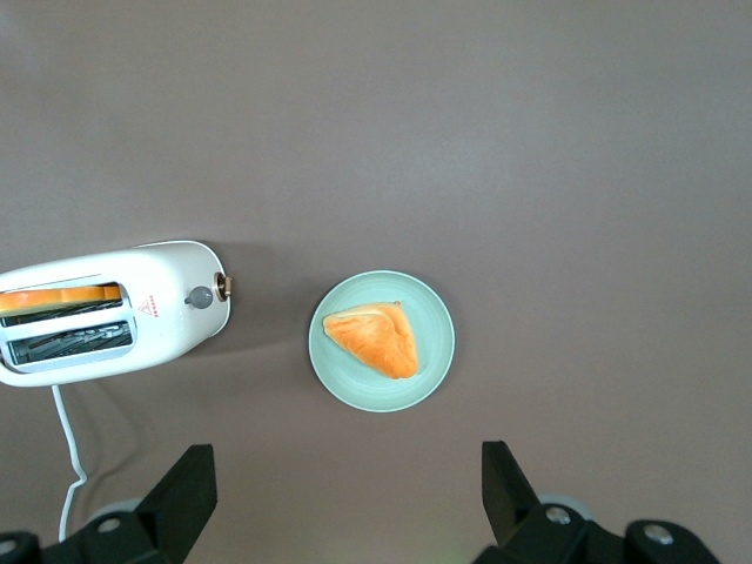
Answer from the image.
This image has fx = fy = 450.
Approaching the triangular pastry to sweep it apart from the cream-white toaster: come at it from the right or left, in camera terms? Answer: left
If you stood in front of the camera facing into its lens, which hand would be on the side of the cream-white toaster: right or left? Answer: right
